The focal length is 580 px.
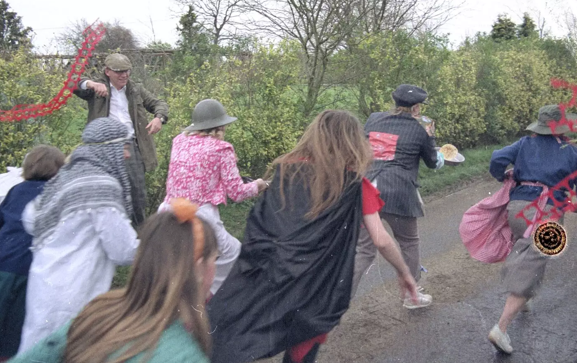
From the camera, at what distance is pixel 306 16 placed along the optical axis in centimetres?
784

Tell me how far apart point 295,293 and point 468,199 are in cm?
558

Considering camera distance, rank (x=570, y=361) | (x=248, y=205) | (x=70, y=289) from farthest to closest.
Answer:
(x=248, y=205) → (x=570, y=361) → (x=70, y=289)

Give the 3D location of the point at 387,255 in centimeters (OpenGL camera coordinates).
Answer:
(55, -41, -326)

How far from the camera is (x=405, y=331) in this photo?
4249 millimetres

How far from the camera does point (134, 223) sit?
5030mm

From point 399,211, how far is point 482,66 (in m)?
1.79

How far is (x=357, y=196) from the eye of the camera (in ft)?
9.88

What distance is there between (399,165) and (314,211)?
175 centimetres

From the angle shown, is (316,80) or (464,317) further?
(316,80)

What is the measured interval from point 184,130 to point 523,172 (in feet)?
7.71

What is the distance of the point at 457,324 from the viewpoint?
437cm

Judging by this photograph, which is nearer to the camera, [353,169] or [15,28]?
[353,169]

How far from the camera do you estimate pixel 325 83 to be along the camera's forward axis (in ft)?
26.5

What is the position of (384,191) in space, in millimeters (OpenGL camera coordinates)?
(733, -73, -4424)

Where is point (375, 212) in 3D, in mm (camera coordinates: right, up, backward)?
(463, -163, -3079)

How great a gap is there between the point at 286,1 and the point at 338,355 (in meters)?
5.25

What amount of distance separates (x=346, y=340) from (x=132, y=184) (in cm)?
221

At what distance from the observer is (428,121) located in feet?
16.0

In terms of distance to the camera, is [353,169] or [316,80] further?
[316,80]

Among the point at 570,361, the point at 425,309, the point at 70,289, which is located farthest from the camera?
the point at 425,309

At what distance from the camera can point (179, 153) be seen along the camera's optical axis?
3.84m

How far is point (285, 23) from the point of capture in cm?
779
